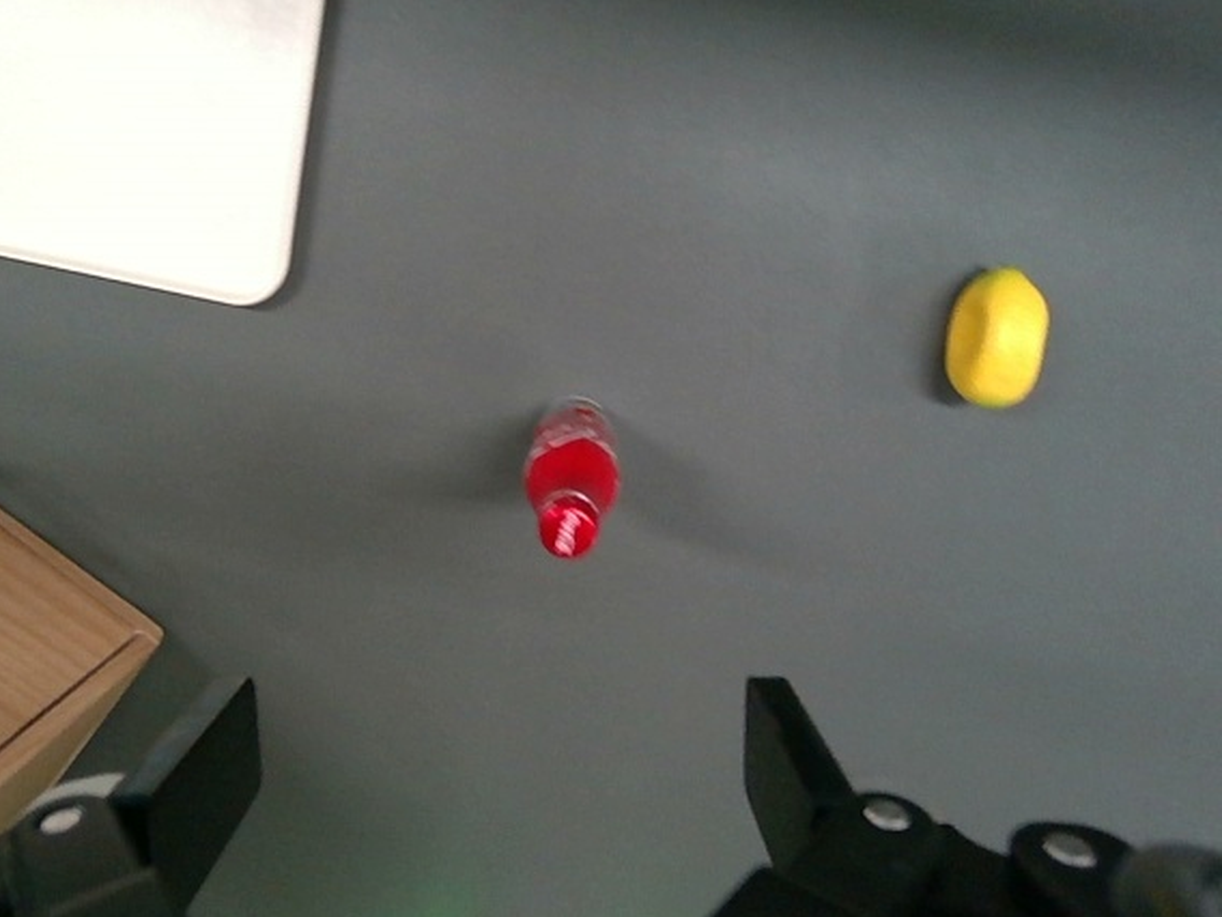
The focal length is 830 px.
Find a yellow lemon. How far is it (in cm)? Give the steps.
Position in the image: (999, 321)
Edge pixels: (983, 405), (1010, 268)
Size in the image = √((1010 − 983)² + (405 − 268)²) = 140 px
Physical size ≈ 8.5 cm
Depth = focal length × physical size / size in the image = 830 × 8.5 / 140 = 50.4 cm
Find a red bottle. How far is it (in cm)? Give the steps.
Position in the image: (569, 468)
Edge pixels: (526, 477), (618, 477)
Size in the image = 618 − 526 = 92 px
Physical size ≈ 5.1 cm
Depth = focal length × physical size / size in the image = 830 × 5.1 / 92 = 46.0 cm
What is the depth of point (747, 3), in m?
0.507
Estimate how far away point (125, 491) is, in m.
0.598
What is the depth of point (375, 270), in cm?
55.4
